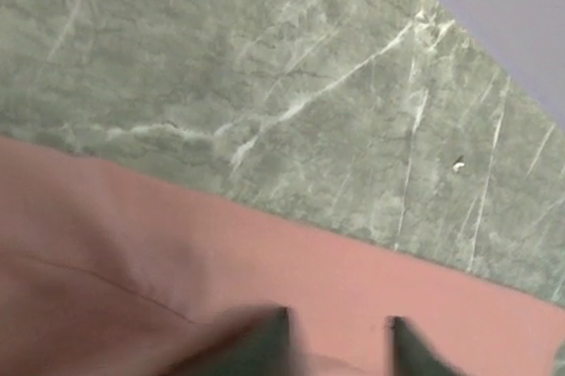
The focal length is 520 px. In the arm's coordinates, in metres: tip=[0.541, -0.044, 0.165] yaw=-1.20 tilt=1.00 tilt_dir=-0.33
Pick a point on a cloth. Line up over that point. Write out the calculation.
Cloth: pixel (87, 270)
Where the gripper would land: (149, 262)
Gap right in the image ≈ -0.028 m
Gap up in the image ≈ 0.000 m
Image right, in the arm's axes = (cos(yaw), sin(yaw)) = (cos(-1.20), sin(-1.20)) = (0.362, -0.932)
Image up, in the arm's axes = (-sin(yaw), cos(yaw)) = (0.932, 0.362)
Move = gap right * image right + gap up * image up = -0.028 * (0.362, -0.932) + 0.000 * (0.932, 0.362) = (-0.010, 0.026) m
New position = tip + move = (0.541, -0.044) + (-0.010, 0.026) = (0.531, -0.018) m
Distance to move = sqrt((-0.010)^2 + 0.026^2) = 0.028 m
Lined up before the move (within 0.02 m)? 0.028 >= 0.02, so no
